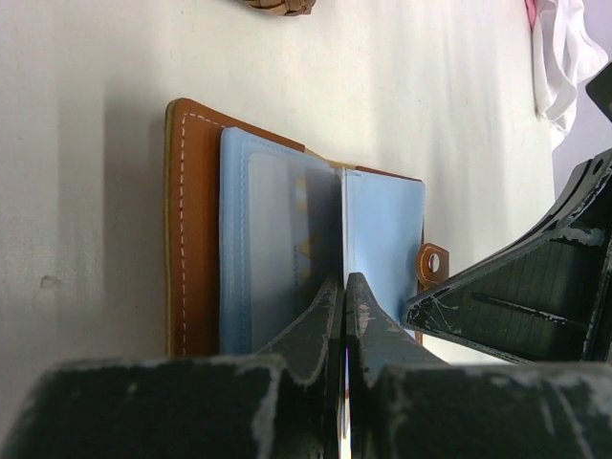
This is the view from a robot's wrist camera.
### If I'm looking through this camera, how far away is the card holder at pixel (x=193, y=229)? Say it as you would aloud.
one hundred fourteen millimetres

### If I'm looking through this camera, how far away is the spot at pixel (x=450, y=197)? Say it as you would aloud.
two hundred sixty-six millimetres

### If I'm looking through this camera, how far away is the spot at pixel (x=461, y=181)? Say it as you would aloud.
two hundred eighty millimetres

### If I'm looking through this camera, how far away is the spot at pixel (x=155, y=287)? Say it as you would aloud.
one hundred twenty-one millimetres

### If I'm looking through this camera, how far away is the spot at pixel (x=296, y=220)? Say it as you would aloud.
one hundred thirty-six millimetres

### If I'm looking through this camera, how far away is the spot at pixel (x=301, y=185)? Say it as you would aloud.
one hundred forty millimetres

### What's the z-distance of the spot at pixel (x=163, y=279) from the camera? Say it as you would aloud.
one hundred twenty-three millimetres

